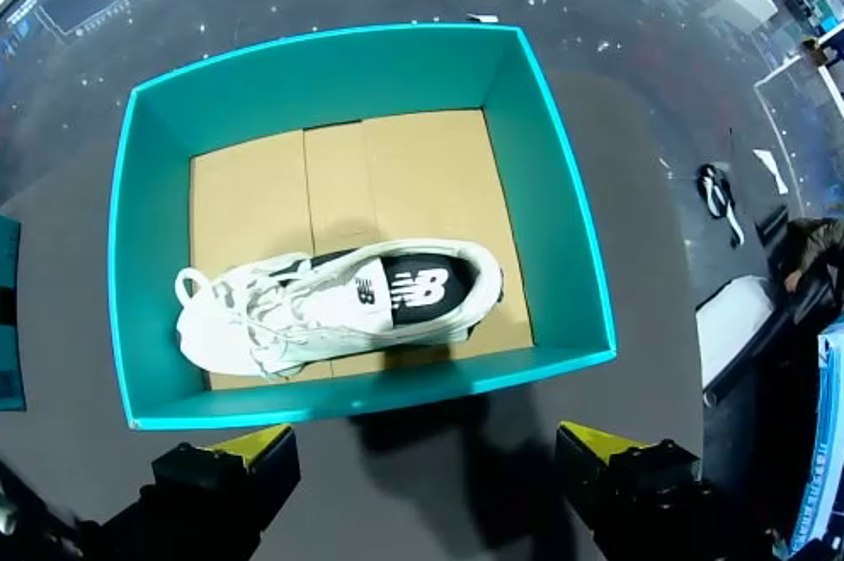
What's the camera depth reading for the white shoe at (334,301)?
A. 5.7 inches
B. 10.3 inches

B

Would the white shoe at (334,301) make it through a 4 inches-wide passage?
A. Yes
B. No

A

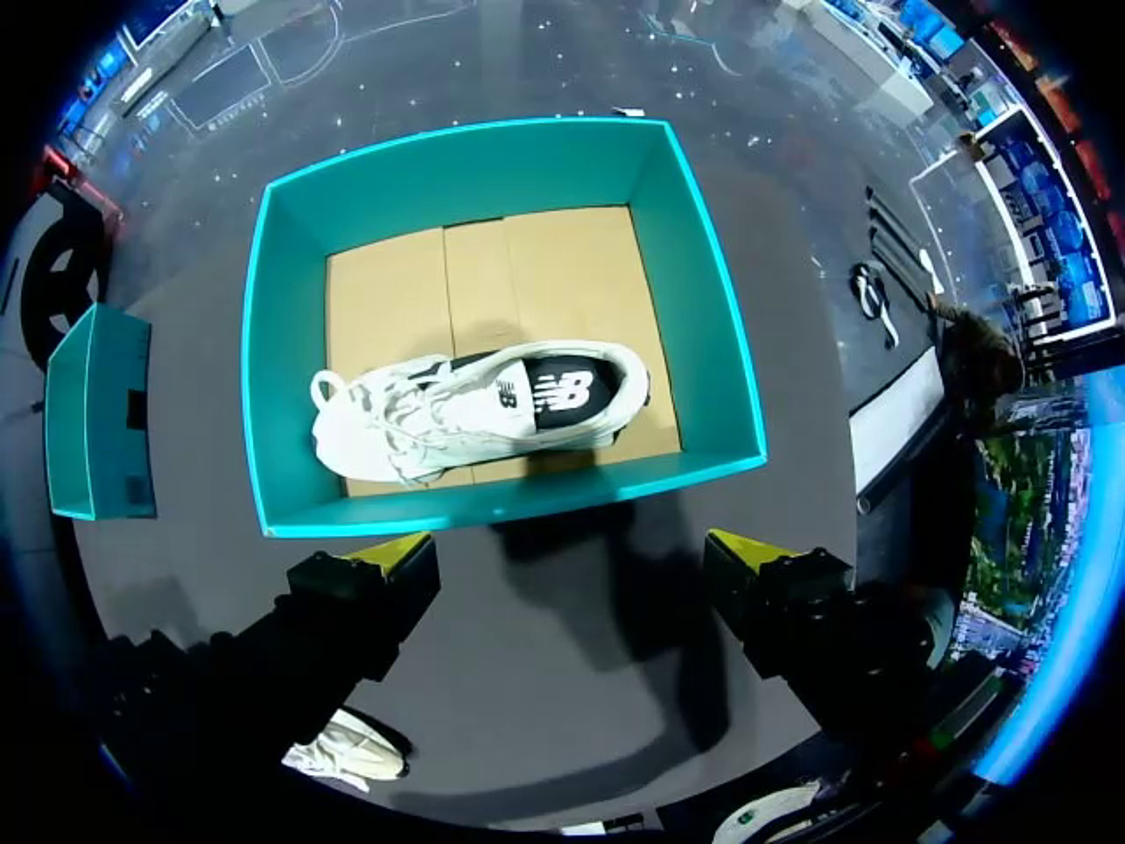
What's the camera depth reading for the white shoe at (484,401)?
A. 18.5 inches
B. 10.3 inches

B

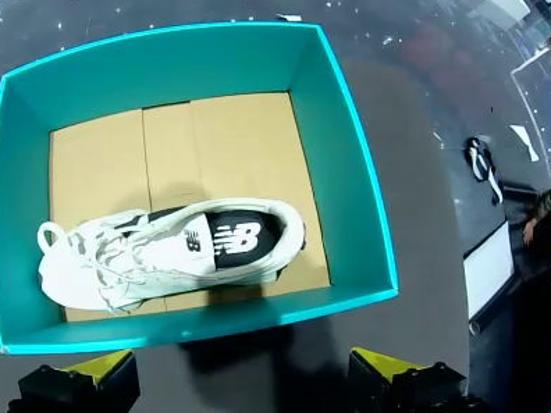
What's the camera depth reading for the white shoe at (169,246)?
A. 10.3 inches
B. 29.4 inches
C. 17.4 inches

A

